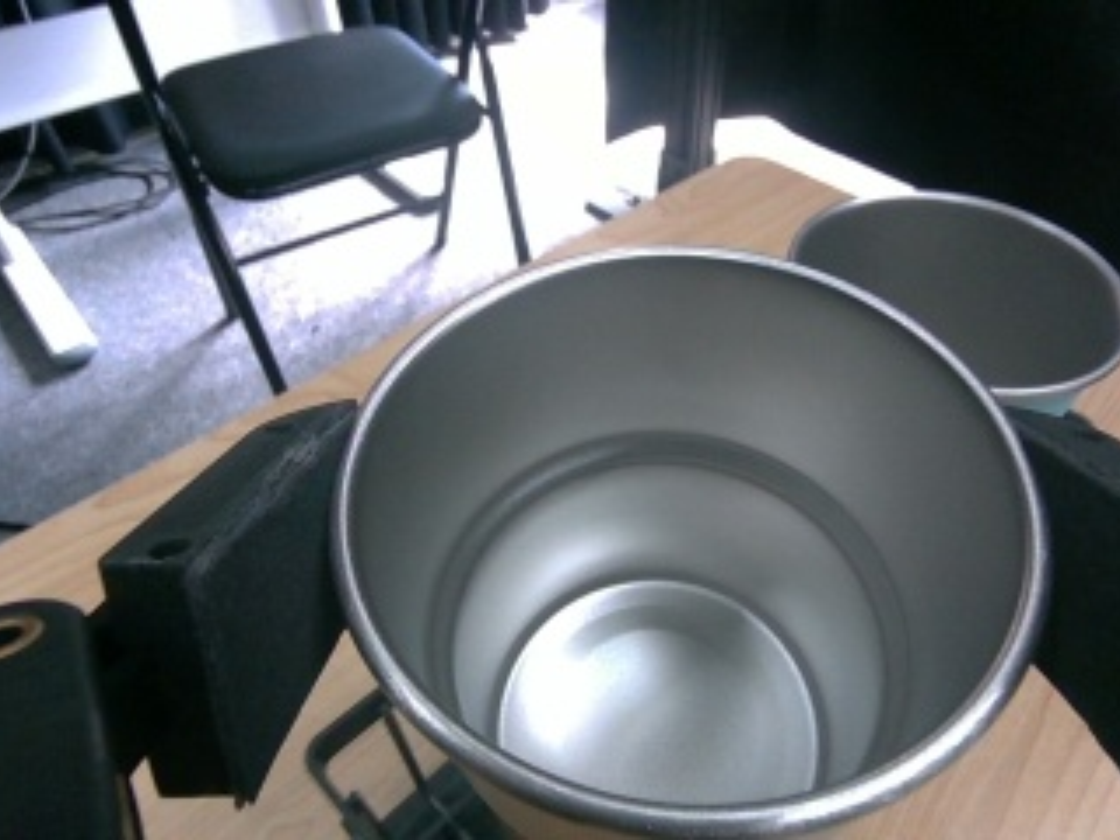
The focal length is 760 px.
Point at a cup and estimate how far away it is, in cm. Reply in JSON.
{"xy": [680, 540], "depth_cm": 13.6}
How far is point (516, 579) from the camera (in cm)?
12.7
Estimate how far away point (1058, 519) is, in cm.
8.1
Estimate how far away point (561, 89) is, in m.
2.007
